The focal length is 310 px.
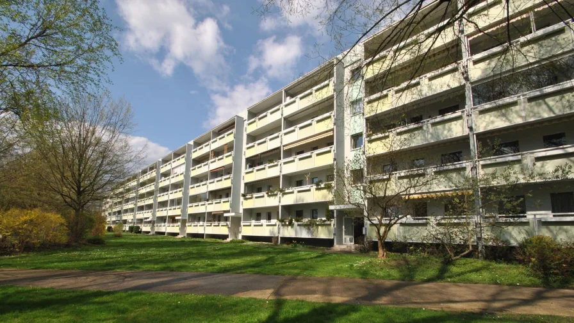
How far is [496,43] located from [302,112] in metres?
15.0

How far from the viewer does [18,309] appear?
575 centimetres

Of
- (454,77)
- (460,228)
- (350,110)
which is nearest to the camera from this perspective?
(460,228)

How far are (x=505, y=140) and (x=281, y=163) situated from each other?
1637 cm

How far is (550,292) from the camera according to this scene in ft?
26.7

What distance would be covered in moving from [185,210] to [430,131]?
3739cm

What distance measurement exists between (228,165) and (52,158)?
18181mm

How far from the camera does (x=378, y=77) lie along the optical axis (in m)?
7.62

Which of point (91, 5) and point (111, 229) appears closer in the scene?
point (91, 5)

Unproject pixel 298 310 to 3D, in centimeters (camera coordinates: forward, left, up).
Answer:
(590, -22, -287)

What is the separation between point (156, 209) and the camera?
55719 mm

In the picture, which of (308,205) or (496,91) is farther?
(308,205)

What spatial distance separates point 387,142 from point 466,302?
12585 mm

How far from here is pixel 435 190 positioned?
54.1ft

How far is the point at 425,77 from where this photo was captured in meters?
17.9

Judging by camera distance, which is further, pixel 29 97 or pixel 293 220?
pixel 293 220

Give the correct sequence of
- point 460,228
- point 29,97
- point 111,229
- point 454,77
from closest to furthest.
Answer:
1. point 29,97
2. point 460,228
3. point 454,77
4. point 111,229

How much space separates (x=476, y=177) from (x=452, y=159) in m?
4.31

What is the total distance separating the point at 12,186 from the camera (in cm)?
1872

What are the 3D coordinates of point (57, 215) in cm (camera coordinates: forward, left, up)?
(1780, 1332, -311)

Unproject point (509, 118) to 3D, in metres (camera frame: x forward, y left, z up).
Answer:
(14.59, -10.62, 2.03)

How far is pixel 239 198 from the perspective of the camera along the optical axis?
3347cm

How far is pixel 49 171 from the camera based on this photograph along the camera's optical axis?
20.8 meters
